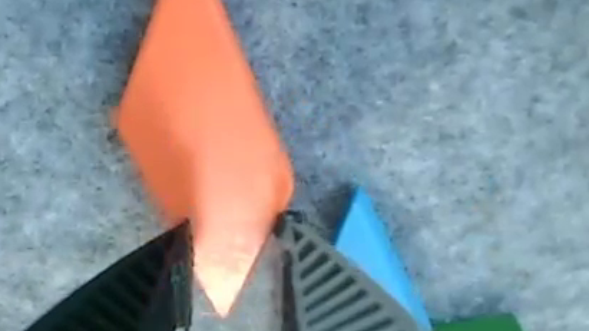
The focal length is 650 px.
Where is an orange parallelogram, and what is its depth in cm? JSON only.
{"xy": [199, 138], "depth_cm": 11.4}
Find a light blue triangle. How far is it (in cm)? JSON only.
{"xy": [376, 254], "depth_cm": 12.0}
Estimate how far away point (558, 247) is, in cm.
12.6
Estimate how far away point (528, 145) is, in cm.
11.7
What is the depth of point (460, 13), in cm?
10.8
